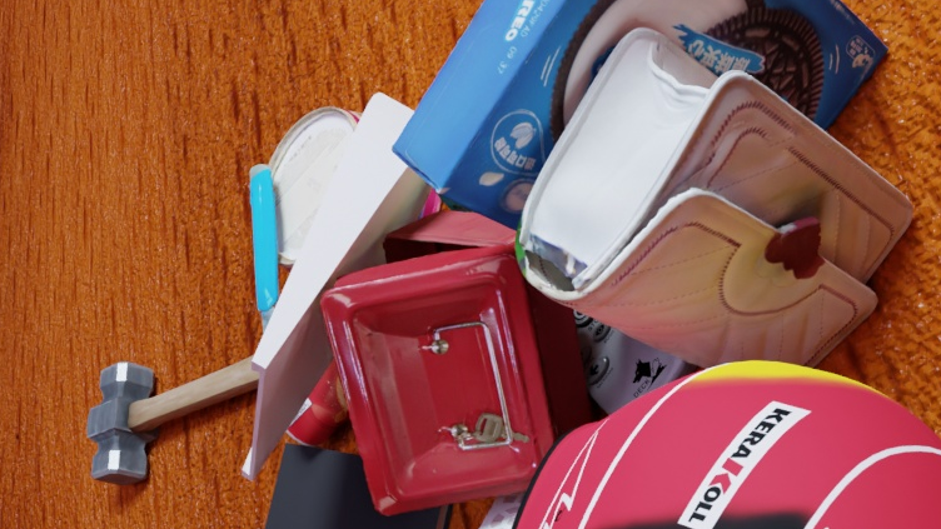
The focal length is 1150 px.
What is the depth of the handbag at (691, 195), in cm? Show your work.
Opposite edges: (548, 155), (876, 305)
Physical size ≈ 19.0 cm
Size in the image = √((876 - 548)² + (305 - 155)²) = 361 px
Distance from the camera = focal length × physical size / size in the image = 1150 × 19.0 / 361 = 60.5 cm
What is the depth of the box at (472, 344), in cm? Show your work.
Opposite edges: (420, 221), (497, 497)
Physical size ≈ 18.7 cm
Size in the image = √((497 - 420)² + (497 - 221)²) = 287 px
Distance from the camera = focal length × physical size / size in the image = 1150 × 18.7 / 287 = 74.9 cm
